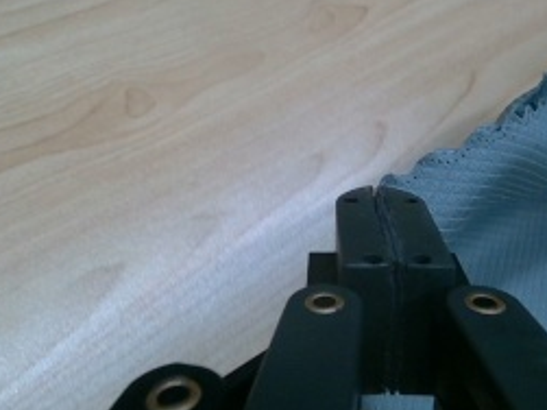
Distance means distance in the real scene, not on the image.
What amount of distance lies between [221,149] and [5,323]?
0.088 m

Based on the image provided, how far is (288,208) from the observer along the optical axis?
0.173 m

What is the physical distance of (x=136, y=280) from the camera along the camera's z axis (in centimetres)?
15.4

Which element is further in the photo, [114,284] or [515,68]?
[515,68]

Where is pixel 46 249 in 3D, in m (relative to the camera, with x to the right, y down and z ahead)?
(-0.070, 0.014, 0.157)

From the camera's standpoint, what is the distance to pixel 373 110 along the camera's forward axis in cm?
20.2

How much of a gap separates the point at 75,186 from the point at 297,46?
113mm

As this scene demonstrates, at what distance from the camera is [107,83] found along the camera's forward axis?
0.636ft

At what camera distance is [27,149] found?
0.175m

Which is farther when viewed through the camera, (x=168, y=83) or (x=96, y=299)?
(x=168, y=83)

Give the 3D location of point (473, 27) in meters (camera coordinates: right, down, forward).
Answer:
(0.107, -0.095, 0.241)

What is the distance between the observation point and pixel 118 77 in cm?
19.6

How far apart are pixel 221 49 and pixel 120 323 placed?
123 mm

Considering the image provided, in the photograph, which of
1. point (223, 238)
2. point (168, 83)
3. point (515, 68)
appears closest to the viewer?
point (223, 238)

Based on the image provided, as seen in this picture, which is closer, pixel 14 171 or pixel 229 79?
pixel 14 171

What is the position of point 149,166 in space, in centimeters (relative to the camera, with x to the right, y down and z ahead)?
(-4.4, -1.4, 17.6)

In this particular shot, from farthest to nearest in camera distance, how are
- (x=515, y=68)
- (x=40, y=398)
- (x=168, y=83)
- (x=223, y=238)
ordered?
(x=515, y=68)
(x=168, y=83)
(x=223, y=238)
(x=40, y=398)

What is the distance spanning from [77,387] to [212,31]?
0.152m

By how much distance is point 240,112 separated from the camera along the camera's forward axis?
0.635 ft

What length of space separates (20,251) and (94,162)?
0.038 metres

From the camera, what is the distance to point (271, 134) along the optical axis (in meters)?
0.190

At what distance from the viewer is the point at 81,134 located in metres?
0.180

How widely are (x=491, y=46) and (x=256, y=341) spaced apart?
0.192 meters
